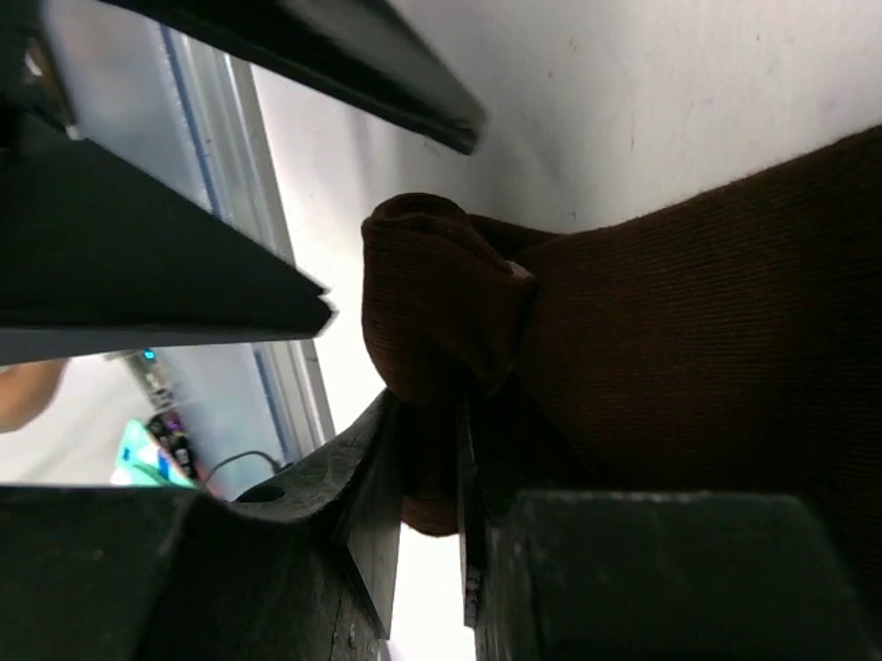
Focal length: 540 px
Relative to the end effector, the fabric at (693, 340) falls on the right.
